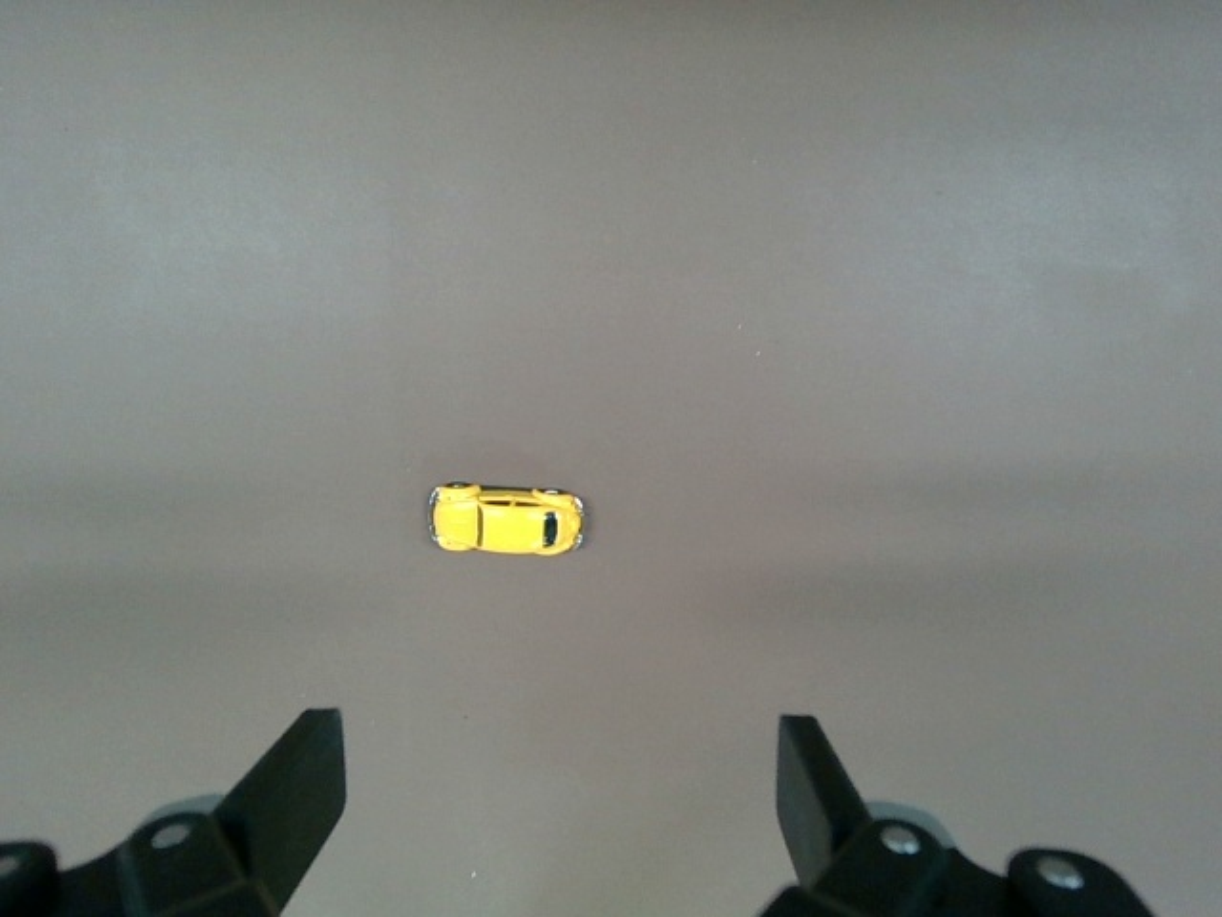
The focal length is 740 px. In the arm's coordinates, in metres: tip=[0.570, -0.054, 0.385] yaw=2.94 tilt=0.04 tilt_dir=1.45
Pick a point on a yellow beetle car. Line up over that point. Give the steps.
Yellow beetle car: at (506, 520)
Spot straight below the gripper: (593, 459)
Offset right in the image: about -0.062 m
Offset up in the image: about -0.037 m
Image right, in the arm's axes = (cos(yaw), sin(yaw)) = (cos(2.94), sin(2.94)) = (-0.980, 0.200)
Image up, in the arm's axes = (-sin(yaw), cos(yaw)) = (-0.200, -0.980)
Move = offset right * image right + offset up * image up = -0.062 * (-0.980, 0.200) + (-0.037) * (-0.200, -0.980) = (0.068, 0.024) m
New position = tip + move = (0.570, -0.054) + (0.068, 0.024) = (0.638, -0.030) m
Length of the move = sqrt(0.068^2 + 0.024^2) = 0.072 m
Lined up before moving (within 0.02 m)? 0.072 >= 0.02, so no
